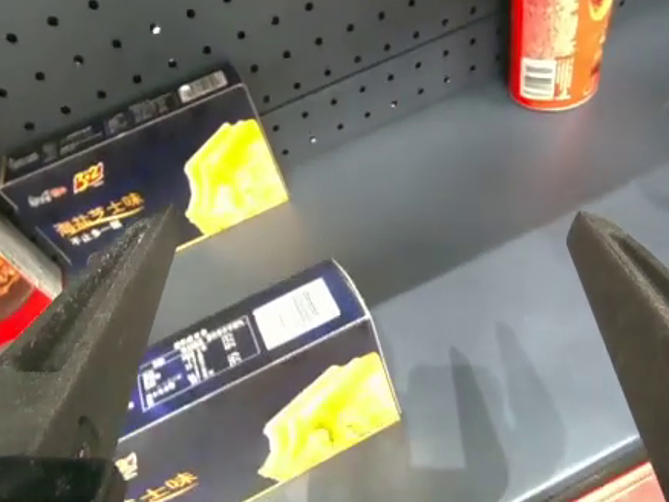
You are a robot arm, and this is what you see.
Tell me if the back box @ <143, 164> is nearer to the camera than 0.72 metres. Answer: yes
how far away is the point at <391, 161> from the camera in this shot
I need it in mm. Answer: about 400 millimetres
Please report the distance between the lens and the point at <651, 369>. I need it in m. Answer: about 0.093 metres
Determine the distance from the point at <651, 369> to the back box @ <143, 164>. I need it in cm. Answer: about 31.0 centimetres
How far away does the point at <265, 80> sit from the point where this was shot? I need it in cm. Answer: about 36.7 centimetres
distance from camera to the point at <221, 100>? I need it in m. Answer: about 0.322 metres
